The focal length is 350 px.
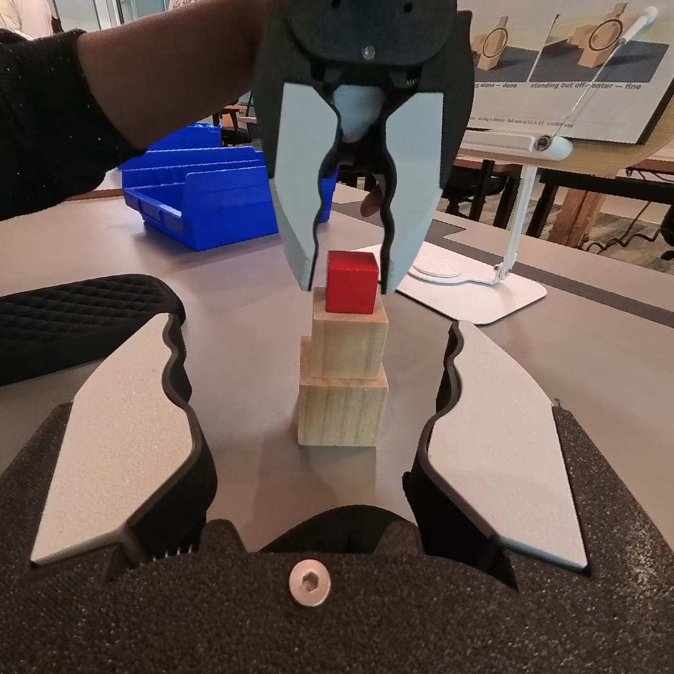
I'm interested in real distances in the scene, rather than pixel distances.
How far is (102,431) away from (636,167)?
71.80 inches

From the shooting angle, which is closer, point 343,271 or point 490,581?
point 490,581

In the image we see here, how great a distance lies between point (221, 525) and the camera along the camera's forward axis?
0.058 metres

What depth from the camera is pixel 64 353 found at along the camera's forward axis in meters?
0.258

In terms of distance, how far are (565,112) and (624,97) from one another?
0.119 feet

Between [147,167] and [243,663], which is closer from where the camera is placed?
[243,663]

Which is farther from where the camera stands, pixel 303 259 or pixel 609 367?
pixel 609 367

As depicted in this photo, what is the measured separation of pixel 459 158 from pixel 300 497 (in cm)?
190.1

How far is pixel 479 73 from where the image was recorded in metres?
0.341

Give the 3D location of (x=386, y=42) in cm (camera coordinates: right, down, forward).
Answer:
(2.0, -12.5, 15.3)

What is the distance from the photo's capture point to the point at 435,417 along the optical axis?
84 millimetres

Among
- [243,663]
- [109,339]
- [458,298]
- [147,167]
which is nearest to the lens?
[243,663]

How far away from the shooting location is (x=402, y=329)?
34.8 centimetres

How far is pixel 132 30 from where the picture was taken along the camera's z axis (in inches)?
8.20

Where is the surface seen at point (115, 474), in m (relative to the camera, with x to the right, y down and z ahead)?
(-0.043, 0.026, 0.065)

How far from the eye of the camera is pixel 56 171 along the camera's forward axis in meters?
0.231

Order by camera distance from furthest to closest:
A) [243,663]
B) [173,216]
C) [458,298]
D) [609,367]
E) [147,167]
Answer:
[147,167] → [173,216] → [458,298] → [609,367] → [243,663]

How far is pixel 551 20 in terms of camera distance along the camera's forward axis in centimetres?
30.0

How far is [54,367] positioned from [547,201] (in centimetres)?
216.0

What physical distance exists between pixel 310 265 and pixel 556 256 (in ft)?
1.732

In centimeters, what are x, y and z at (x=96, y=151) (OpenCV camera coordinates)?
(-16.7, -12.8, 23.3)

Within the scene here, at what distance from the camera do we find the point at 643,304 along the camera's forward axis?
438 mm
